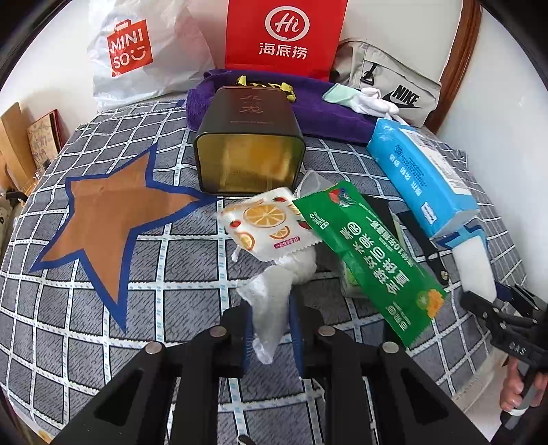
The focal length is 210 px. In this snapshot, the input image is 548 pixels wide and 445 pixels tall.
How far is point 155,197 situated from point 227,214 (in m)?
0.077

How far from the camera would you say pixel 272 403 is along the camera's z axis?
0.094m

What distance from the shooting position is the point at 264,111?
15.0 centimetres

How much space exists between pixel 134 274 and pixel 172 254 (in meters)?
0.032

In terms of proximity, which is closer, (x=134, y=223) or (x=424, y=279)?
(x=424, y=279)

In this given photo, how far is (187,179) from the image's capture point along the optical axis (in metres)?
0.178

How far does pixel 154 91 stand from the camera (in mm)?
269

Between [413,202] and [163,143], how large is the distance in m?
0.297

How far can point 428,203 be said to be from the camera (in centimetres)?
17.6

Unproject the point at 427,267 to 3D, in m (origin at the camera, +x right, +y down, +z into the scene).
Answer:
(0.152, 0.029, 0.162)

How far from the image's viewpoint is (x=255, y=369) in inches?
4.14

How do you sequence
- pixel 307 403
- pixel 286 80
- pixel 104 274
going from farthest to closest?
pixel 286 80 > pixel 104 274 > pixel 307 403

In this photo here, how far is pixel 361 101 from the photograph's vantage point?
1.012ft

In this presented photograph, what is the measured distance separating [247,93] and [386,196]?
185mm

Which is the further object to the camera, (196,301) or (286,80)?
(286,80)

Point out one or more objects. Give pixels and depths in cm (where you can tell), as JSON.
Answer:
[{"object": "crumpled clear plastic bag", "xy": [274, 284]}, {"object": "purple towel", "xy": [325, 110]}, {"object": "red paper bag", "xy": [284, 34]}, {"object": "long green packet", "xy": [363, 253], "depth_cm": 12.9}, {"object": "grey Nike bag", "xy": [394, 86], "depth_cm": 33.7}, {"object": "tissue pack", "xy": [421, 178], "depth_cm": 17.8}]

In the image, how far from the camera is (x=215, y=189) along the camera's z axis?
0.172m

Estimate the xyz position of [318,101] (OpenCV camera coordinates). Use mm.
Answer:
(91, -260, 334)
